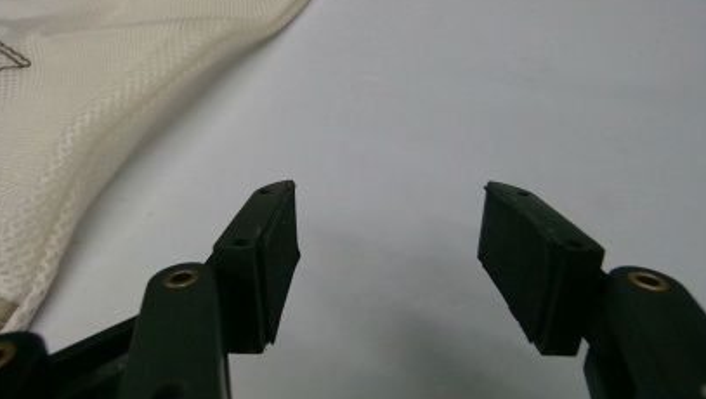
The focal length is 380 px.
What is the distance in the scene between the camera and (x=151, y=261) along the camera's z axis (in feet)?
0.533

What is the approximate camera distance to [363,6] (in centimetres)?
28.1

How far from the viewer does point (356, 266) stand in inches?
5.84

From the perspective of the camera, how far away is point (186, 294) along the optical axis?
64mm

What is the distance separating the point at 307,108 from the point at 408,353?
0.141 m

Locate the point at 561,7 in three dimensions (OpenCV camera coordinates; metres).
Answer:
(0.138, -0.127, 0.246)

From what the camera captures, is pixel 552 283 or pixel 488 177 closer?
pixel 552 283

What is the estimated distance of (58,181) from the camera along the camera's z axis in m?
0.177

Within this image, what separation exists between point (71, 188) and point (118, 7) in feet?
0.808

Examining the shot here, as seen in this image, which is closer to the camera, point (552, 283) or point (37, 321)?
point (552, 283)

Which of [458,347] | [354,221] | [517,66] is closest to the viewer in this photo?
[458,347]

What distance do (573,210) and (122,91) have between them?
0.223m

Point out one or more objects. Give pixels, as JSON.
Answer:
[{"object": "bag", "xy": [94, 92]}]

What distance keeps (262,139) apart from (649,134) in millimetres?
187

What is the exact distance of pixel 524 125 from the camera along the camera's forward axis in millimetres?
183

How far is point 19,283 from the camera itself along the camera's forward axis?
0.508 ft

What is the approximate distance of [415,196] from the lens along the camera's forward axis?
0.165 metres

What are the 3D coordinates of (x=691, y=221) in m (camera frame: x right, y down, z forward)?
(0.130, 0.008, 0.142)
